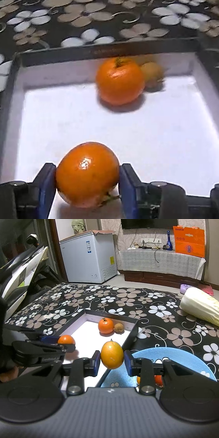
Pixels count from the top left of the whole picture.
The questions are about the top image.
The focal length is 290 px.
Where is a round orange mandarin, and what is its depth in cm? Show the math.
Location: (87, 174)
Endpoints: (63, 199), (112, 151)
Apparent size = √((112 − 63)² + (199 − 151)²) = 69 px
True size ≈ 3.7 cm
Depth = focal length × true size ÷ apparent size = 290 × 3.7 ÷ 69 = 15.6 cm
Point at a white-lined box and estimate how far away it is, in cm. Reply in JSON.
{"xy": [166, 131], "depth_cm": 23.5}
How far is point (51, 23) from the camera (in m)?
0.376
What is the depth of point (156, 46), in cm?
26.0
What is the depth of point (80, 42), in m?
0.337
